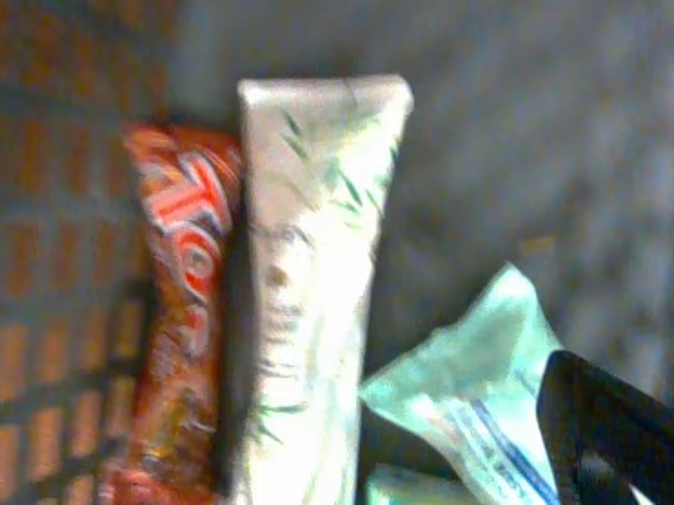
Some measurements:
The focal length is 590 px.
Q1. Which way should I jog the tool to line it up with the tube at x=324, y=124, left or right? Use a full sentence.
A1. With respect to the fingers, the tube at x=324, y=124 is located on the right.

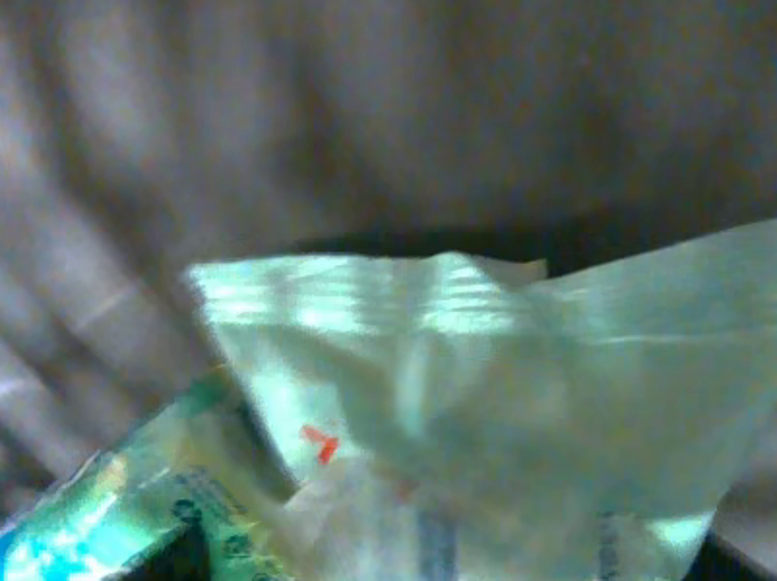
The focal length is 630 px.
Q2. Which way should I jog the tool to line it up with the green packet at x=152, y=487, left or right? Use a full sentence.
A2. With respect to the fingers, the green packet at x=152, y=487 is located on the left.

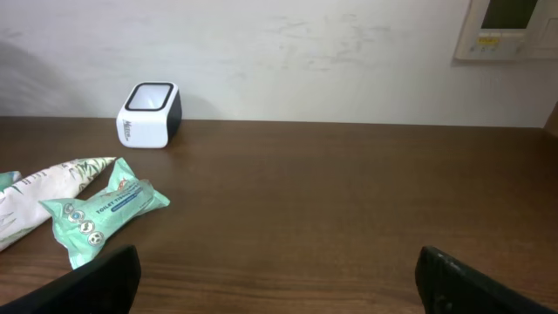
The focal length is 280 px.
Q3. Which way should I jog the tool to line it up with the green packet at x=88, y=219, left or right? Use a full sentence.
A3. With respect to the fingers, the green packet at x=88, y=219 is located on the left.

